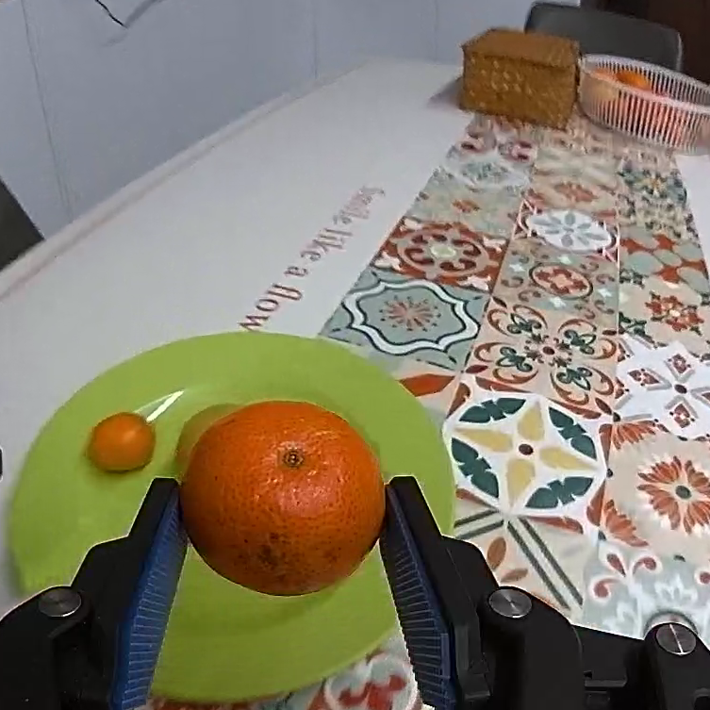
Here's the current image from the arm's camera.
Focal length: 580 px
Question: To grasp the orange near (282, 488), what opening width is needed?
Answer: Around 4.1 cm.

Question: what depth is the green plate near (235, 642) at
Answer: Around 21.6 cm.

